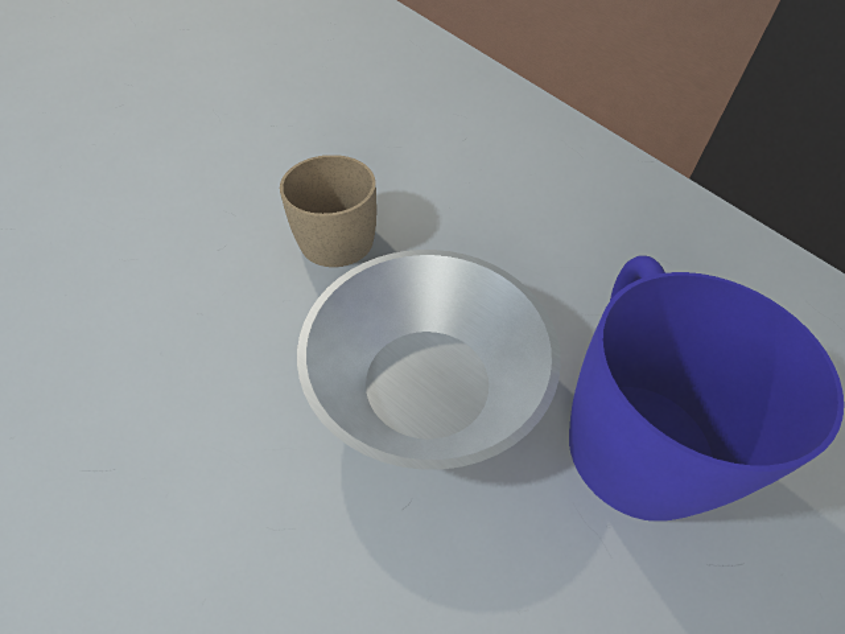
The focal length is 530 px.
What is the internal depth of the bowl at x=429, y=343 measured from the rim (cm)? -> 3.5
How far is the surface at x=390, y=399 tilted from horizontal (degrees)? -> 0
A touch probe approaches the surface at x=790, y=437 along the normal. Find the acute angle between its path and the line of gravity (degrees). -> 86
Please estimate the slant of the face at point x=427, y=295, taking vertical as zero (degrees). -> 35
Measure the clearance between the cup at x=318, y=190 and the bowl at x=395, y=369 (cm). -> 3.4
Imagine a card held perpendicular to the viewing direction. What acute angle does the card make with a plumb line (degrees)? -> 53
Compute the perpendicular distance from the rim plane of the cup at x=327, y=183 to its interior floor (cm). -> 4.2
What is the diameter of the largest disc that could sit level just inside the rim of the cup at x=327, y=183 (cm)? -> 5.1
